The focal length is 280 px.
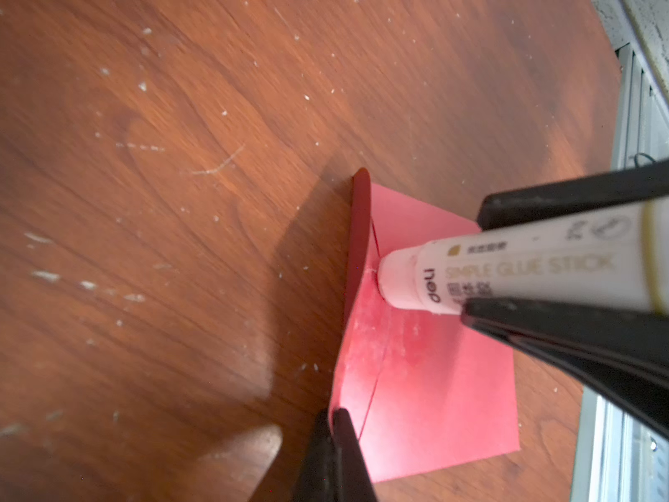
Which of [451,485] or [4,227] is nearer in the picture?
[4,227]

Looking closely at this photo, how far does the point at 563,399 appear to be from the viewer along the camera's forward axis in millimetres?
183

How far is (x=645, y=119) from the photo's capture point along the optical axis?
1.252ft

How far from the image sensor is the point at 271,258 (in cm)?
9.8

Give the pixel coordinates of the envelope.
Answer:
[438,391]

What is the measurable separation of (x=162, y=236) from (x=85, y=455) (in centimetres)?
5.4

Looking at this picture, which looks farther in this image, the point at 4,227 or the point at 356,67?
the point at 356,67

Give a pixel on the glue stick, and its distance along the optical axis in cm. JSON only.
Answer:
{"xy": [526, 269], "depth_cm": 6.8}

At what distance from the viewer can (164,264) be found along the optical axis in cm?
8.3

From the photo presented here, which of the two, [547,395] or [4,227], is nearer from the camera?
[4,227]

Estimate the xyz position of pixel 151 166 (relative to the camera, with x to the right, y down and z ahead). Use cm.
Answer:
(-5.5, -2.4, 8.5)

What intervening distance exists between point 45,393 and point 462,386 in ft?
0.480

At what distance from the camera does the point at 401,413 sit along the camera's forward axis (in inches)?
4.38

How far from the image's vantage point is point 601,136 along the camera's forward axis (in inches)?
11.41

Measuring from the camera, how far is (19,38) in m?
0.075

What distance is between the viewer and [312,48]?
12.1 centimetres

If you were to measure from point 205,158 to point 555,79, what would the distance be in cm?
30.3

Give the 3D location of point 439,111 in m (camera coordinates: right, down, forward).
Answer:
(0.058, -0.072, 0.159)

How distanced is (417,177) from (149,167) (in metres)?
0.113
